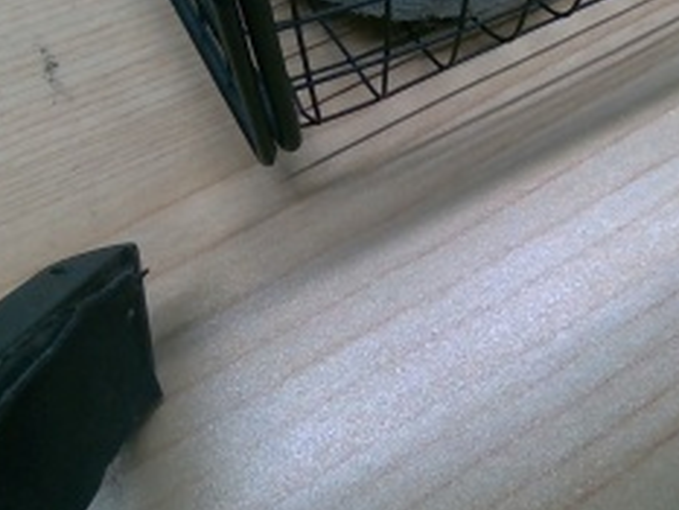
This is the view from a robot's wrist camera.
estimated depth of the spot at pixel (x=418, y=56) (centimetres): 12.3
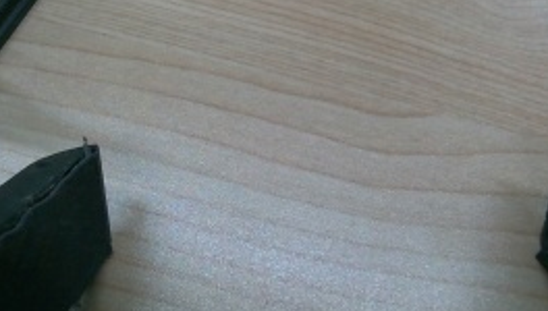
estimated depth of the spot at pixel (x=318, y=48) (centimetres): 11.9
